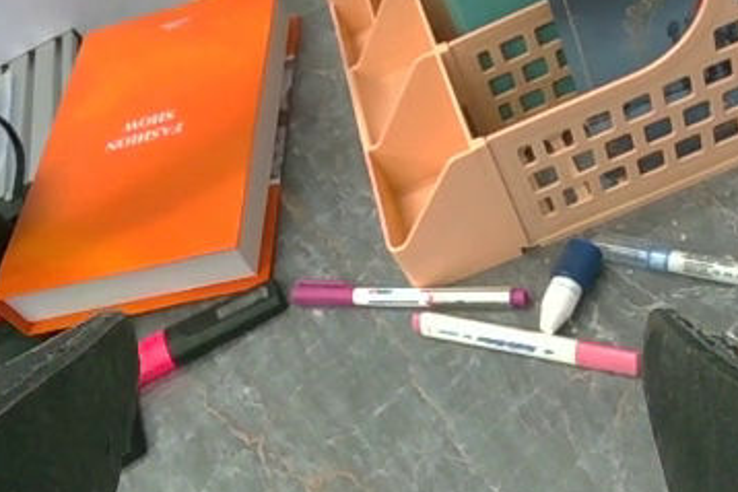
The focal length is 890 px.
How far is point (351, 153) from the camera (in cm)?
59.3
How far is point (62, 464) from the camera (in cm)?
11.5
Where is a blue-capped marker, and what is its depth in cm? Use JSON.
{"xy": [580, 258], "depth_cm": 45.5}
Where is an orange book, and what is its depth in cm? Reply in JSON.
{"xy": [143, 231], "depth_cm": 54.7}
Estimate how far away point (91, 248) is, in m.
0.552
